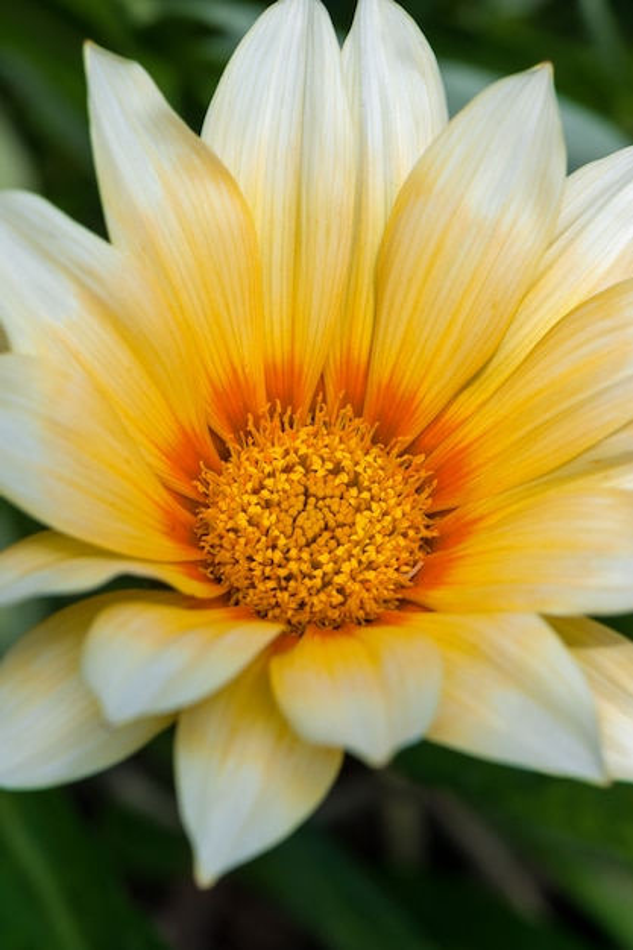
**Question:** Edge to edge, how wide is the yellow center disc at 316,521?
**Answer:** 2.2 cm

**Question:** Give me a length estimate for the petal at 181,235.
**Answer:** 3.6 cm

**Question:** Planning a pinch grasp on the petal at 181,235: how wide is it?
**Answer:** 1.1 cm

